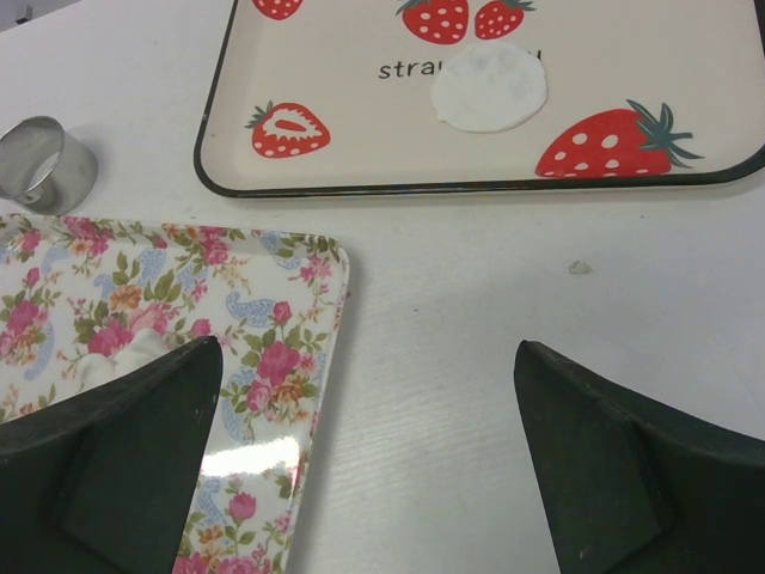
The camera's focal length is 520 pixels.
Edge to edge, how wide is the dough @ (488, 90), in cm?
7 cm
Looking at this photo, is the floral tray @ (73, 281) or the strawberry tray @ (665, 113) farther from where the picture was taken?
The floral tray
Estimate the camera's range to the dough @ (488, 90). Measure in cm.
33 cm
